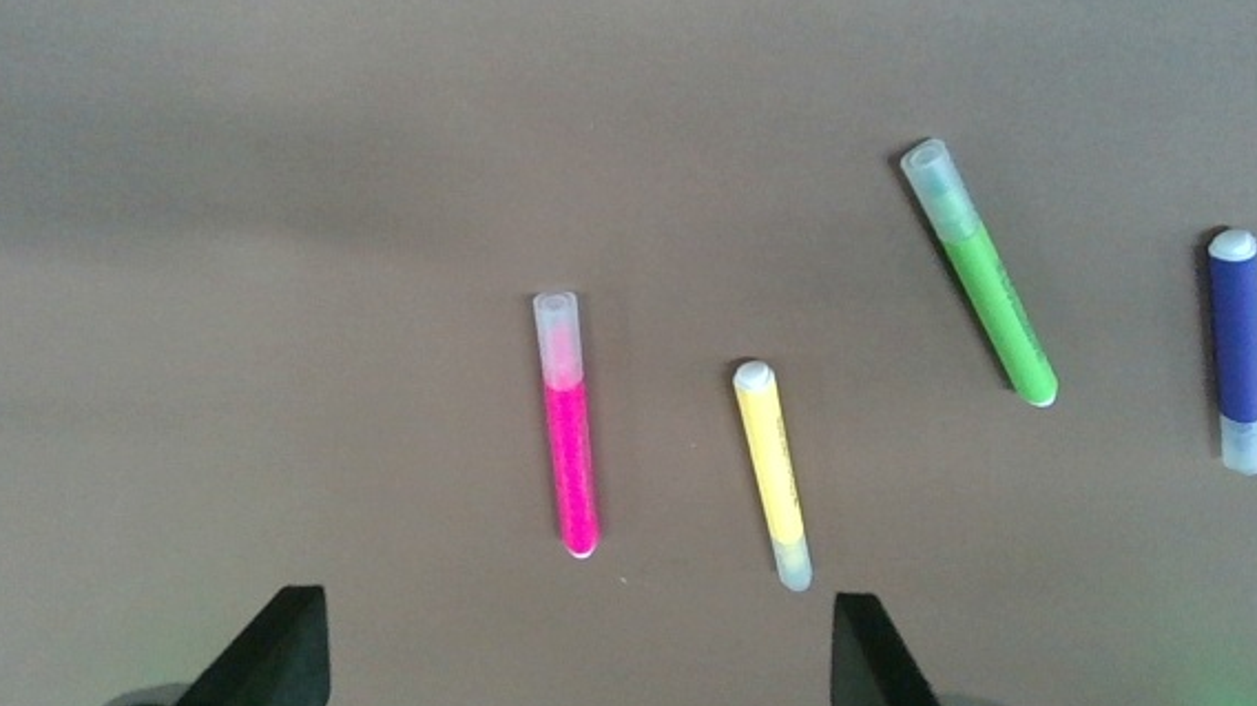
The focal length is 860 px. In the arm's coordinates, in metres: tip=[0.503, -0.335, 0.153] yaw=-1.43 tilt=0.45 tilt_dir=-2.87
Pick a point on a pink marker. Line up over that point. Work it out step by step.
Pink marker: at (554, 308)
Where the gripper would land: (570, 260)
Error right in the picture ≈ -0.007 m
Error up in the picture ≈ -0.017 m
Picture right, in the arm's axes = (cos(yaw), sin(yaw)) = (cos(-1.43), sin(-1.43)) = (0.140, -0.990)
Picture up, in the arm's axes = (-sin(yaw), cos(yaw)) = (0.990, 0.140)
Move = error right · picture right + error up · picture up = -0.007 · (0.140, -0.990) + (-0.017) · (0.990, 0.140) = (-0.018, 0.005) m
Goal = tip + move = (0.503, -0.335) + (-0.018, 0.005) = (0.485, -0.330) m
Length of the move = √((-0.018)² + 0.005²) = 0.019 m
Lined up to begin with (within 0.02 m)? 0.019 < 0.02, so yes
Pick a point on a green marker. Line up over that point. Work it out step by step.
Green marker: at (928, 167)
Where the gripper would land: (570, 260)
Error right in the picture ≈ 0.121 m
Error up in the picture ≈ 0.032 m
Picture right, in the arm's axes = (cos(yaw), sin(yaw)) = (cos(-1.43), sin(-1.43)) = (0.140, -0.990)
Picture up, in the arm's axes = (-sin(yaw), cos(yaw)) = (0.990, 0.140)
Move = error right · picture right + error up · picture up = 0.121 · (0.140, -0.990) + 0.032 · (0.990, 0.140) = (0.049, -0.115) m
Goal = tip + move = (0.503, -0.335) + (0.049, -0.115) = (0.552, -0.450) m
Length of the move = √(0.049² + (-0.115)²) = 0.125 m
Lined up to begin with (within 0.02 m)? 0.125 ≥ 0.02, so no
